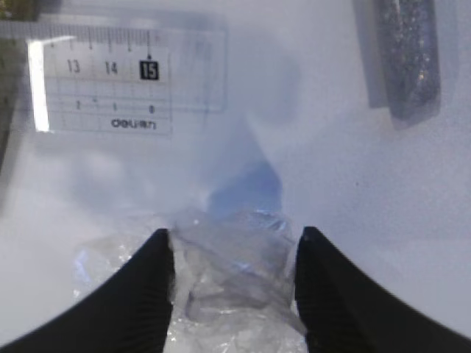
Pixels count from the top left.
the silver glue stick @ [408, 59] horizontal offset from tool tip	Right: 0.047 m
